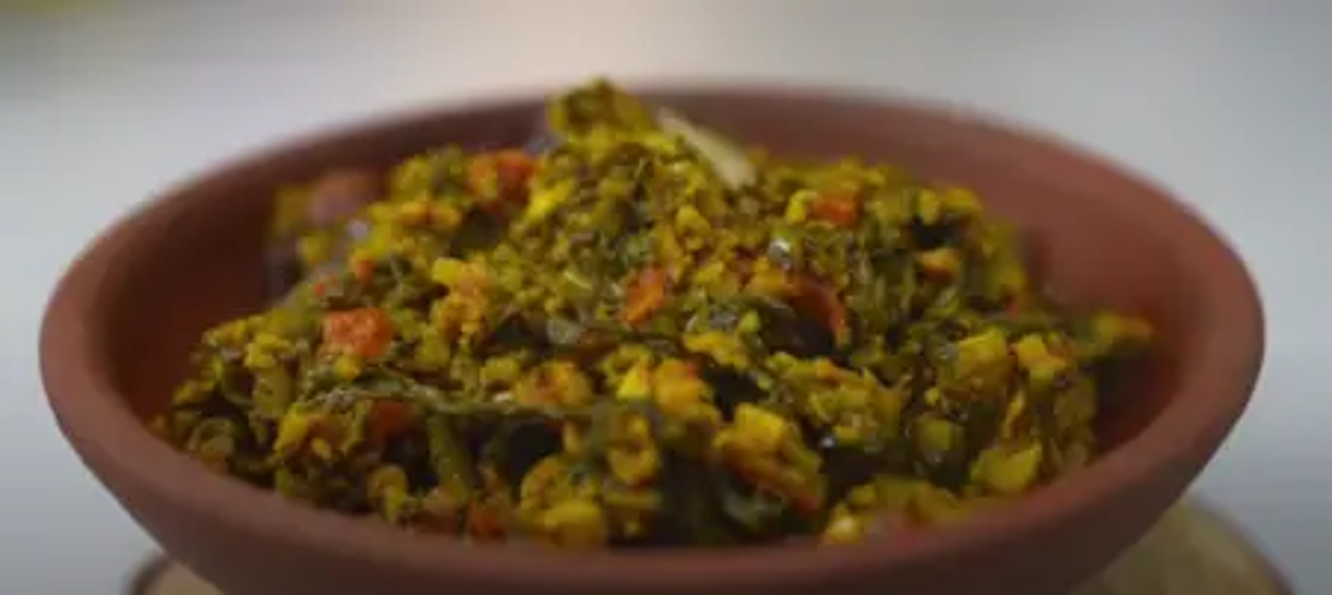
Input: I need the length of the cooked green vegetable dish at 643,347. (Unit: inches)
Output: 4.9in.
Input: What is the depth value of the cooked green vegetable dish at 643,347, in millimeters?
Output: 351mm.
